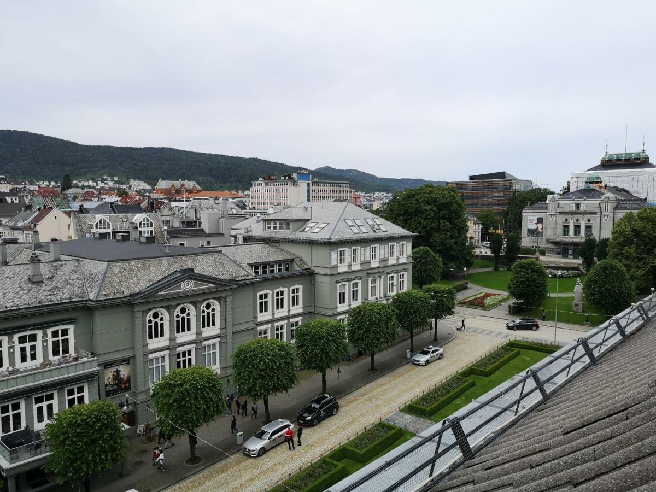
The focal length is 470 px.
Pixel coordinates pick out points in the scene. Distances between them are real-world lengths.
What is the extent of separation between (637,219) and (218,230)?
6330 cm

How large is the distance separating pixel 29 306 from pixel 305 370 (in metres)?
24.2

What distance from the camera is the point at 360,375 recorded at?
144 feet

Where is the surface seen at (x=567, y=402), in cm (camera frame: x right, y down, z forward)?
(540, 353, 1068)

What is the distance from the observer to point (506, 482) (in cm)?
664

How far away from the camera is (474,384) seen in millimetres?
40438

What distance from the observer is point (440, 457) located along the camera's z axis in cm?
862

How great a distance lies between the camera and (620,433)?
6.66m

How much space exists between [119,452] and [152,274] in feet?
45.0

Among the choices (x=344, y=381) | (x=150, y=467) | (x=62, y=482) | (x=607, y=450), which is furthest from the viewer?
(x=344, y=381)

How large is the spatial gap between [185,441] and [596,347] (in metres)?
27.7

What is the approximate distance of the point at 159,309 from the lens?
34750mm

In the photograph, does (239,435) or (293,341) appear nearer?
(239,435)

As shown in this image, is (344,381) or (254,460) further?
(344,381)

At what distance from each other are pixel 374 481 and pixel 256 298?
34892 millimetres

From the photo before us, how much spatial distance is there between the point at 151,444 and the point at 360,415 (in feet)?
48.9

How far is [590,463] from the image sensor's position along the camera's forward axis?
19.2 feet

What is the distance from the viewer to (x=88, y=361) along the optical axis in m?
30.2

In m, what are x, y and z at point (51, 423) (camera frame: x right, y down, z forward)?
(-15.11, 9.70, 25.84)

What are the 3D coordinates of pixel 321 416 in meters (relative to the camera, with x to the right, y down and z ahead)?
(-0.46, 12.54, 34.81)

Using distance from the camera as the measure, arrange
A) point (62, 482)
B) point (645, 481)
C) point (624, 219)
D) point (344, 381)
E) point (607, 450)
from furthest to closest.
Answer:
point (624, 219)
point (344, 381)
point (62, 482)
point (607, 450)
point (645, 481)

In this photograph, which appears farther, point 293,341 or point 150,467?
point 293,341

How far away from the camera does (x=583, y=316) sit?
60.8m
